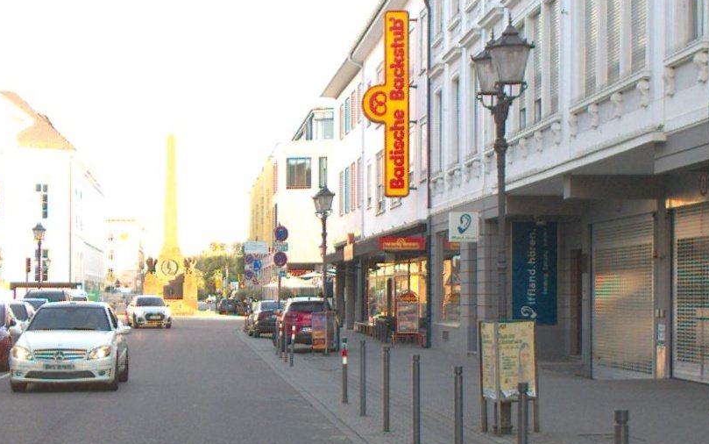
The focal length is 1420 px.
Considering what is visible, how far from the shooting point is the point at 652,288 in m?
33.0

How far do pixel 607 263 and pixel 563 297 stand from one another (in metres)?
2.64

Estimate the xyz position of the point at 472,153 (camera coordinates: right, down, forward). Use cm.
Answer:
(304, -165, 3695)

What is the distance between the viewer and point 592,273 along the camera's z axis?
32734 millimetres

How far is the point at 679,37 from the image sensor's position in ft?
70.9

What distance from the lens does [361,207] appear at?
6022 cm

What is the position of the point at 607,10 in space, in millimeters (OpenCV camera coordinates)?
(4448, -3555, 25625)

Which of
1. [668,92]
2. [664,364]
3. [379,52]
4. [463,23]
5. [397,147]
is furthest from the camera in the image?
[379,52]

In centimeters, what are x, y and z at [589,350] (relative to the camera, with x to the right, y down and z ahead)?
(536, 283, 3290)

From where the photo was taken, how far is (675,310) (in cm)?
2722

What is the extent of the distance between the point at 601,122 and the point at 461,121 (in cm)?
1319

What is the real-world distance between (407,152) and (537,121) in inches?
605

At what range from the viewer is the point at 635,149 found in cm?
2344

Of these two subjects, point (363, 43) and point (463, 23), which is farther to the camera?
point (363, 43)

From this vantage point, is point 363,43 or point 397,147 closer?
point 397,147

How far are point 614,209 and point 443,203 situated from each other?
35.6ft

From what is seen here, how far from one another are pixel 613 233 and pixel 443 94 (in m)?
11.1

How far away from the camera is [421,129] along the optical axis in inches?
1790

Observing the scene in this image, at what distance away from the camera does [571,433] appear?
1617cm

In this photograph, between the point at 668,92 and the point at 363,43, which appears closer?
the point at 668,92

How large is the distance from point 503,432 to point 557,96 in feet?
45.3

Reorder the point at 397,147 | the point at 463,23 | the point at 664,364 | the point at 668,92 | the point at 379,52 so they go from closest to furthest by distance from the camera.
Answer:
1. the point at 668,92
2. the point at 664,364
3. the point at 463,23
4. the point at 397,147
5. the point at 379,52

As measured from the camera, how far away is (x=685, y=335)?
2707 centimetres
